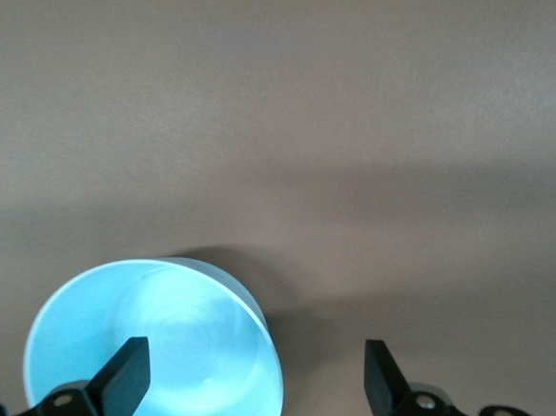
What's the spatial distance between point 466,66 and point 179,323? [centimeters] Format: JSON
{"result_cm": 19.9}
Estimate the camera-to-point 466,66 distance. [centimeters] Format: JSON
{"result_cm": 17.9}
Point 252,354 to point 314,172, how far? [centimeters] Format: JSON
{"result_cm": 10.4}
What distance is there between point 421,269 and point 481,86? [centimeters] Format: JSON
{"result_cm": 9.7}
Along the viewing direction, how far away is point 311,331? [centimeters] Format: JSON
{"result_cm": 20.3}
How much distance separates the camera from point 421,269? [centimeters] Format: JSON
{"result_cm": 19.4}
